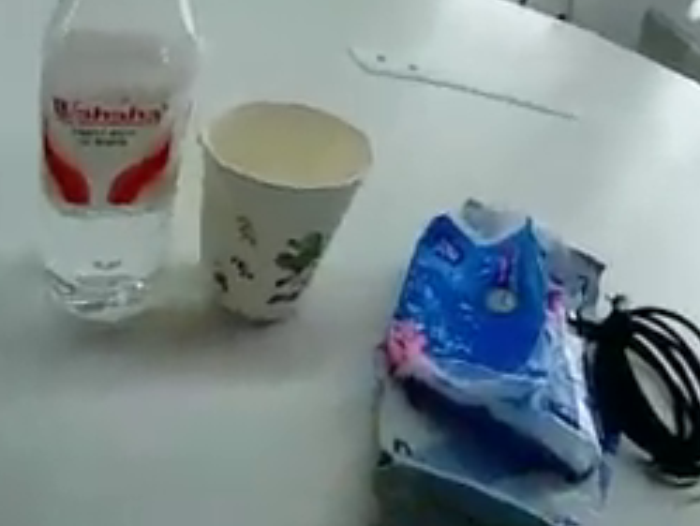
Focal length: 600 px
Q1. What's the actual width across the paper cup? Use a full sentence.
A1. The paper cup has a width of 0.06 metres.

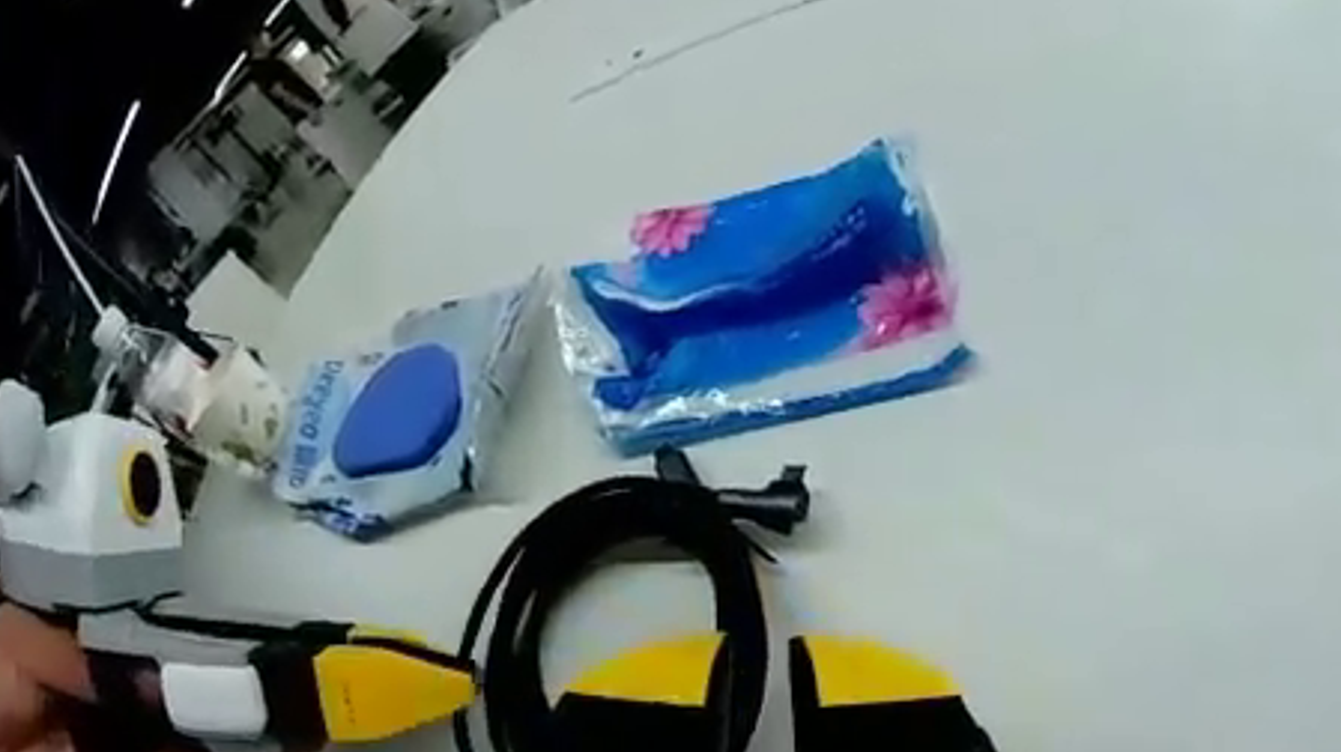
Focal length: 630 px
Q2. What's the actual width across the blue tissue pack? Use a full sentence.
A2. The blue tissue pack has a width of 0.13 metres.

